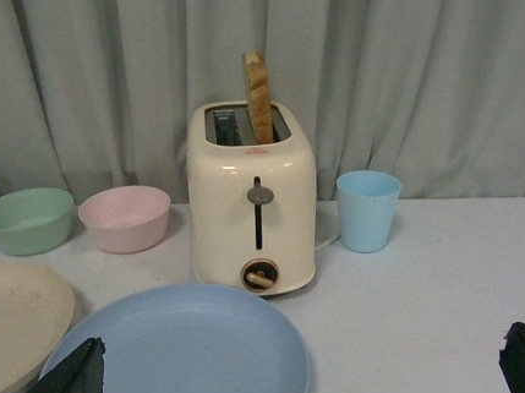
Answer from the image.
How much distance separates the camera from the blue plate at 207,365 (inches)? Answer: 17.4 in.
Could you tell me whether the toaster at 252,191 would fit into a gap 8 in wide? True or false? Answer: True.
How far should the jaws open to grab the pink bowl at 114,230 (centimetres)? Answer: 11.1 cm.
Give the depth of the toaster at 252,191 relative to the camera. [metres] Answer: 0.451 m.
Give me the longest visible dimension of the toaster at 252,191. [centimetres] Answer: 18.4 cm.
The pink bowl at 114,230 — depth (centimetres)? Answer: 58.7 cm.
